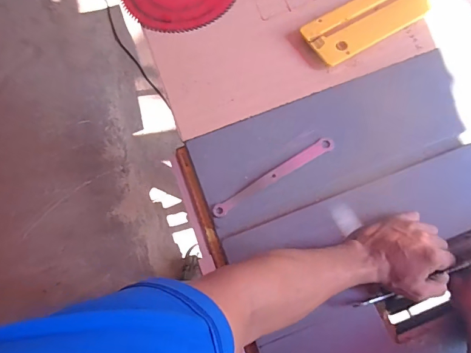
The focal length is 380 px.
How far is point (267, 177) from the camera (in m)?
0.587
